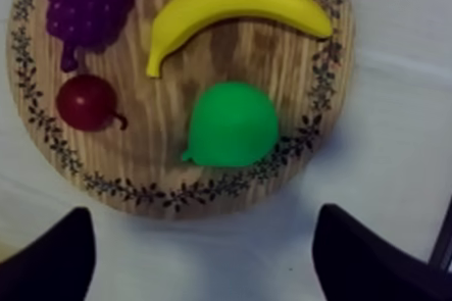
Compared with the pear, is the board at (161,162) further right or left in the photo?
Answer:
left
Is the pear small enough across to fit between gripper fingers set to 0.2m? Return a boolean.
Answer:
true
